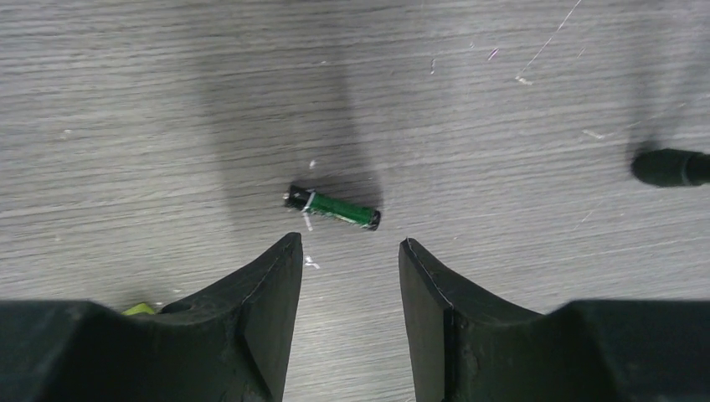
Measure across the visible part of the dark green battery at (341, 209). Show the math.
Physical size ~ 4.4 cm
Opposite edges: (285, 194), (380, 220)
Apparent size = sqrt((380 - 285)**2 + (220 - 194)**2) = 98 px
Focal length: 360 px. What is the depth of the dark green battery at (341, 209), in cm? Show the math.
Depth = focal length * physical size / apparent size = 360 * 4.4 / 98 = 16.2 cm
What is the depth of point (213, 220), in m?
0.162
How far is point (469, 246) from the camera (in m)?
0.188
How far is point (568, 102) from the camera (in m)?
0.160
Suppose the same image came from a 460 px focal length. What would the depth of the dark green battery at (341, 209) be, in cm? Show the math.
Depth = focal length * physical size / apparent size = 460 * 4.4 / 98 = 20.7 cm
